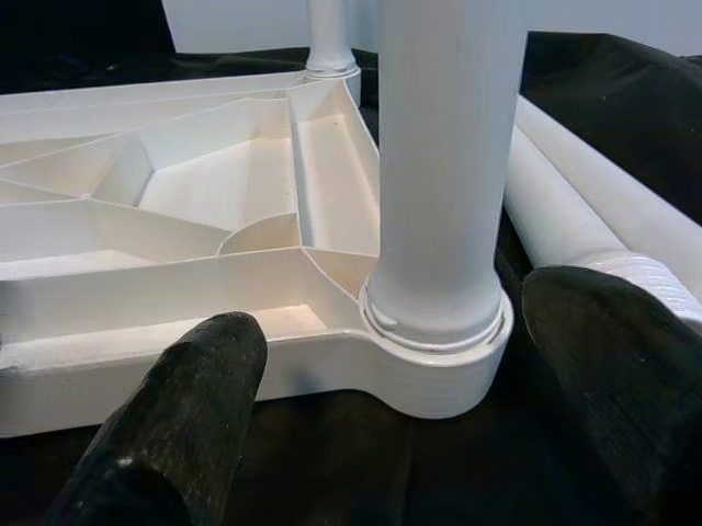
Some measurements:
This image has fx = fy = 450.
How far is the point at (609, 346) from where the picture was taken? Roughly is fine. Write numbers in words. seven centimetres
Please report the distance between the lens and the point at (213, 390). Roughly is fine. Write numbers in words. seven centimetres
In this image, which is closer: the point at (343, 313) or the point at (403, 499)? the point at (403, 499)
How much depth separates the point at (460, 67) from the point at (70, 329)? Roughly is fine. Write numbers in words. eight centimetres
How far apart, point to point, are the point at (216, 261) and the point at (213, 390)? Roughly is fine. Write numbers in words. eleven centimetres
